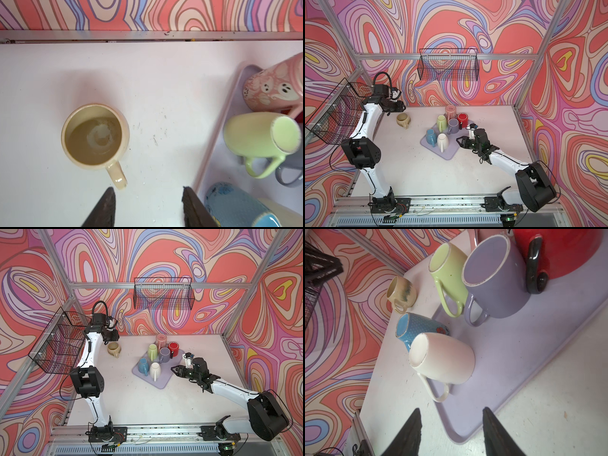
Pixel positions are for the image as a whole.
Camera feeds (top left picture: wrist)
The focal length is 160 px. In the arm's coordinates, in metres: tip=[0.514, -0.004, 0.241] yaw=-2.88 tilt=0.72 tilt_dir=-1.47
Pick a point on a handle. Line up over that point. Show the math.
Handle: pixel (117, 179)
Where the gripper would land: (131, 164)
Gap right in the image: about -0.023 m
Gap up in the image: about -0.012 m
Image right, in the arm's axes = (cos(yaw), sin(yaw)) = (cos(-2.88), sin(-2.88)) = (-0.966, -0.259)
Image up, in the arm's axes = (-sin(yaw), cos(yaw)) = (0.259, -0.966)
Move = gap right * image right + gap up * image up = -0.023 * (-0.966, -0.259) + (-0.012) * (0.259, -0.966) = (0.019, 0.018) m
Target = tip + move = (0.514, -0.004) + (0.019, 0.018) = (0.533, 0.014) m
Length of the move = sqrt(0.019^2 + 0.018^2) = 0.026 m
Lined up before moving (within 0.02 m)? 0.026 >= 0.02, so no
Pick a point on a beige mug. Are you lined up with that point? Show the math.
Beige mug: pixel (95, 134)
Where the gripper would land: (131, 164)
Gap right in the image: about -0.069 m
Gap up in the image: about 0.052 m
Image right, in the arm's axes = (cos(yaw), sin(yaw)) = (cos(-2.88), sin(-2.88)) = (-0.966, -0.259)
Image up, in the arm's axes = (-sin(yaw), cos(yaw)) = (0.259, -0.966)
Move = gap right * image right + gap up * image up = -0.069 * (-0.966, -0.259) + 0.052 * (0.259, -0.966) = (0.080, -0.032) m
Target = tip + move = (0.514, -0.004) + (0.080, -0.032) = (0.594, -0.036) m
Length of the move = sqrt(0.080^2 + (-0.032)^2) = 0.086 m
Lined up (within 0.02 m)? 0.086 >= 0.02, so no
